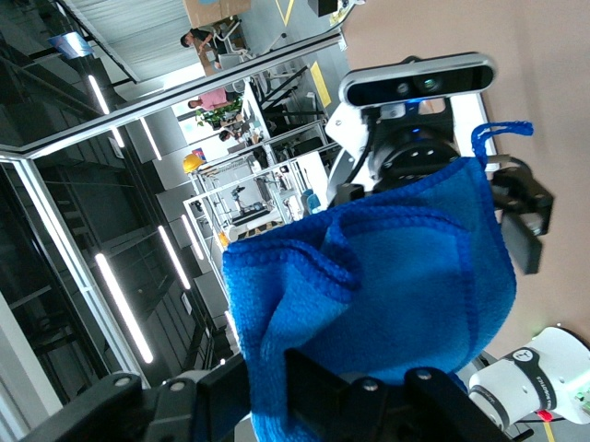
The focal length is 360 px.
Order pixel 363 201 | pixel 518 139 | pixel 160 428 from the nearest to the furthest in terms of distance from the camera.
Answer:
pixel 160 428 < pixel 363 201 < pixel 518 139

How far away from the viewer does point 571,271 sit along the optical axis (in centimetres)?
68.5

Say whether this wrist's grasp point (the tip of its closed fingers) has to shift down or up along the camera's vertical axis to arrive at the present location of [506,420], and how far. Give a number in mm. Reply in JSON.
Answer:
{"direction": "down", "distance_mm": 358}

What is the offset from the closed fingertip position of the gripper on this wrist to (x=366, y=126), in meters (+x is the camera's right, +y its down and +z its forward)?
(0.061, -0.130, 0.096)

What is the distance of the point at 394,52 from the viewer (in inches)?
37.93

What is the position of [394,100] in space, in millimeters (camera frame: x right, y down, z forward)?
(64, -80, 235)

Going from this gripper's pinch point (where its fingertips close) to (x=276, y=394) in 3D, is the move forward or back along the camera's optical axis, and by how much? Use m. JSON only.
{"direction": "back", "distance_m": 0.052}

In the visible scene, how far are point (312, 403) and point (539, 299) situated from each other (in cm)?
88.5

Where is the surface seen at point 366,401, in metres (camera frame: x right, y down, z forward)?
(0.018, 0.047, 0.092)

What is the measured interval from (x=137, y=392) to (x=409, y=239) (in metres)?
0.099

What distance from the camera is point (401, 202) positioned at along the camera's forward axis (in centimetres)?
13.3

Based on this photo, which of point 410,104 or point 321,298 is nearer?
point 321,298

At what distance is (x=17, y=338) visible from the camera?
2051 millimetres

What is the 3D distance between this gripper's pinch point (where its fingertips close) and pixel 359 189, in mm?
123

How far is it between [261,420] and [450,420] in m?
0.059

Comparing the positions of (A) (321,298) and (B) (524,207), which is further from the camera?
(B) (524,207)

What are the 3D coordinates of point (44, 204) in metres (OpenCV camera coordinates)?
(-0.835, -0.058, 1.167)

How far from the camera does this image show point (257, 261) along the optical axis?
11.3 centimetres

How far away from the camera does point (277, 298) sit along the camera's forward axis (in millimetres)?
116

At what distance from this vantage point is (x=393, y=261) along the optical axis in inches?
5.06

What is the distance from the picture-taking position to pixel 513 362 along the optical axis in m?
0.786

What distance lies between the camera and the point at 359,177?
0.289 m

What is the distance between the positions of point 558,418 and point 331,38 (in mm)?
1249

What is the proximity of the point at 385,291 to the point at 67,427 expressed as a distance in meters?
0.100

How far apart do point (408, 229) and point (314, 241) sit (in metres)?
0.034

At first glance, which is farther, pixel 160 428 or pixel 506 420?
pixel 506 420

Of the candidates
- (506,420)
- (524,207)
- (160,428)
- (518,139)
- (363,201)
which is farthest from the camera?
(506,420)
